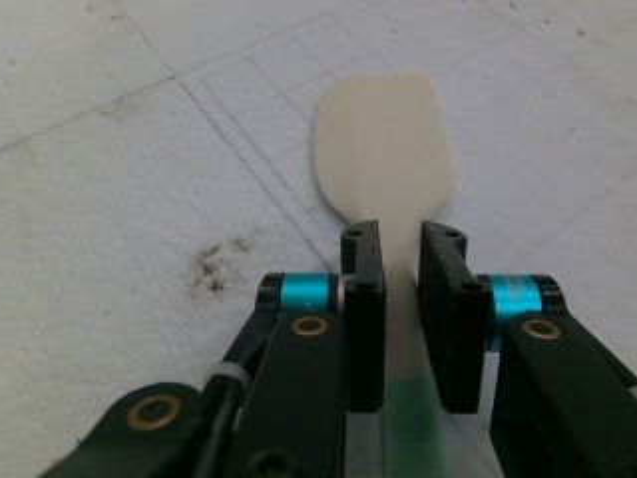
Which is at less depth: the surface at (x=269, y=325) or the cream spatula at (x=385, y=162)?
surface at (x=269, y=325)
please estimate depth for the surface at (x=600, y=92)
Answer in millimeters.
147
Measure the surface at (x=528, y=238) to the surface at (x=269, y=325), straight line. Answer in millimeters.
82
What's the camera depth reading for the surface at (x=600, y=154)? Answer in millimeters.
133
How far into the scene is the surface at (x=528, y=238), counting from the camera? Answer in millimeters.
119
